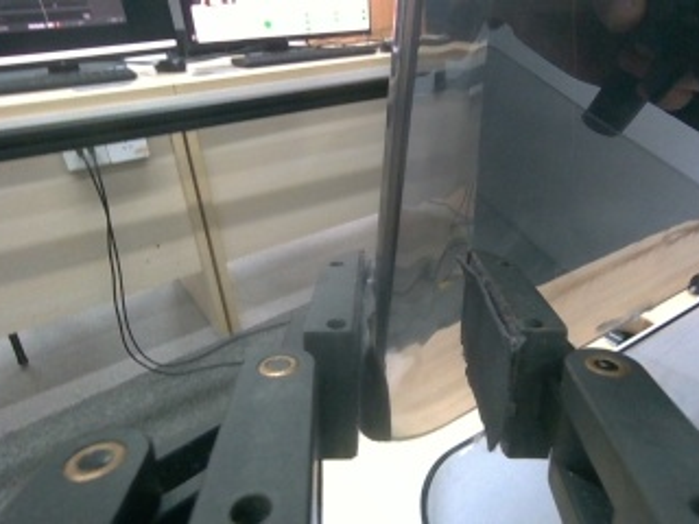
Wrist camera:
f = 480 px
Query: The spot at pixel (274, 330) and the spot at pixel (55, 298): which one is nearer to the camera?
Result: spot at pixel (55, 298)
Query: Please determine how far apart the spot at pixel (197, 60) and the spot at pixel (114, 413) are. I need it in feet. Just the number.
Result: 3.3
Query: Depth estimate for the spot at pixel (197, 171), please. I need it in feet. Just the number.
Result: 4.0
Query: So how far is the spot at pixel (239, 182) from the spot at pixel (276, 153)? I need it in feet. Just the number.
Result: 0.4
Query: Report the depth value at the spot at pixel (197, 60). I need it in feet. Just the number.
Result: 4.7
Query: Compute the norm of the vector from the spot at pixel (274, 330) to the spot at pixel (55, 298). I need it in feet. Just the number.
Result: 1.9
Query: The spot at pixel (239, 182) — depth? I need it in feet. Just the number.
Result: 4.3
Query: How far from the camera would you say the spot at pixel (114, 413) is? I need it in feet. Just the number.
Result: 4.0
